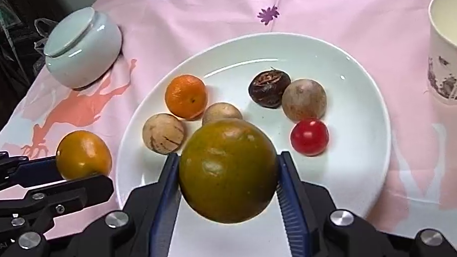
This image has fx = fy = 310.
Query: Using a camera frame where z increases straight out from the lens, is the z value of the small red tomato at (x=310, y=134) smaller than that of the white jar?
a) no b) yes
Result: b) yes
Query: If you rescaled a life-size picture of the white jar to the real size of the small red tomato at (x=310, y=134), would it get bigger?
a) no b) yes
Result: a) no
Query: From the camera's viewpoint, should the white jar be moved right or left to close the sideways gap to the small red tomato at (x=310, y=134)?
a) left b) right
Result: b) right
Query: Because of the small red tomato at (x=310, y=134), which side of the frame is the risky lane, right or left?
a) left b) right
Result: b) right
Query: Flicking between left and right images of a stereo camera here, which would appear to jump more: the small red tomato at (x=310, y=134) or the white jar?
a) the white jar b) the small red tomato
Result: b) the small red tomato
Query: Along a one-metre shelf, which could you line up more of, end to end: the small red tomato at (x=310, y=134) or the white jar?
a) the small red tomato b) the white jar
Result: a) the small red tomato
